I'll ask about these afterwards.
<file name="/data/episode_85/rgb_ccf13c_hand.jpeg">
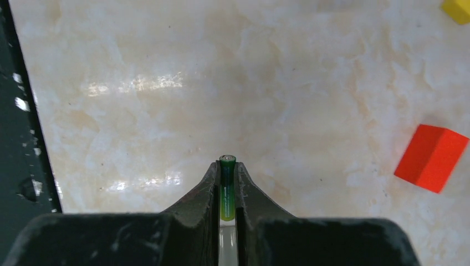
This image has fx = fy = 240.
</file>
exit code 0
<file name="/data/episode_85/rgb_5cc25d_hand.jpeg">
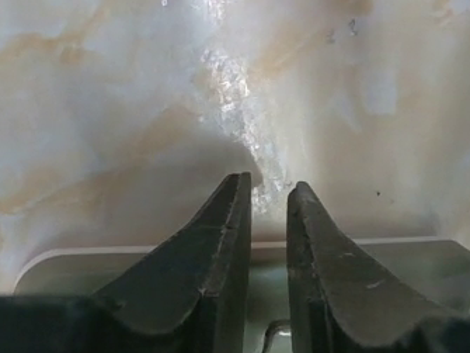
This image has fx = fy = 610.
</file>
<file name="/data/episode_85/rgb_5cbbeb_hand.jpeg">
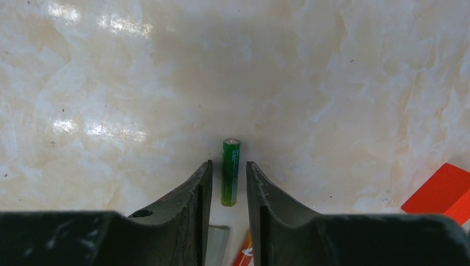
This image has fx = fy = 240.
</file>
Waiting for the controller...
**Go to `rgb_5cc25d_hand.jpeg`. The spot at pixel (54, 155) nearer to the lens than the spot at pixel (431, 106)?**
yes

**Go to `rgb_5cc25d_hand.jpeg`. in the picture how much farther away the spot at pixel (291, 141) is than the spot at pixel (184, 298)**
3.2 inches

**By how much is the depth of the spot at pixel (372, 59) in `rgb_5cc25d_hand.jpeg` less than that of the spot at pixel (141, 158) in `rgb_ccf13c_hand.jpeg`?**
1.0 inches

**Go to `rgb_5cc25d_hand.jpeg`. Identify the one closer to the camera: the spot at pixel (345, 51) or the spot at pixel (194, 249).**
the spot at pixel (194, 249)

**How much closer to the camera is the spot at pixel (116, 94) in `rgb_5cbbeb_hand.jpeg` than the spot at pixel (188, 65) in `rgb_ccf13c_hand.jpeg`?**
2.0 inches

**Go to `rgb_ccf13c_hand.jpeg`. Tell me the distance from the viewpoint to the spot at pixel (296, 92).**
7.5 inches

